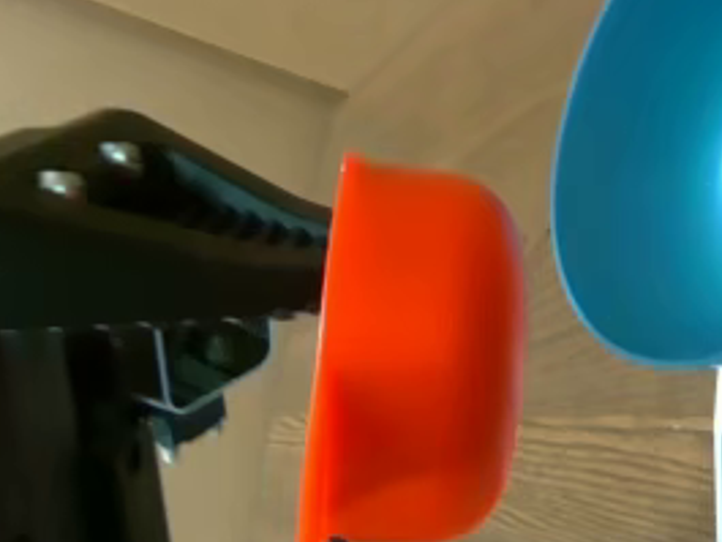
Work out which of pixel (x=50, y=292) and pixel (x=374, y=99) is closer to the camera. Pixel (x=50, y=292).
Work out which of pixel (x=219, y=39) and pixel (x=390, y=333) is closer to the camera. Pixel (x=390, y=333).
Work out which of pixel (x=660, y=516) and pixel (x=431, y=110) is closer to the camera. Pixel (x=660, y=516).
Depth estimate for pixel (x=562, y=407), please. About 48.5 centimeters.
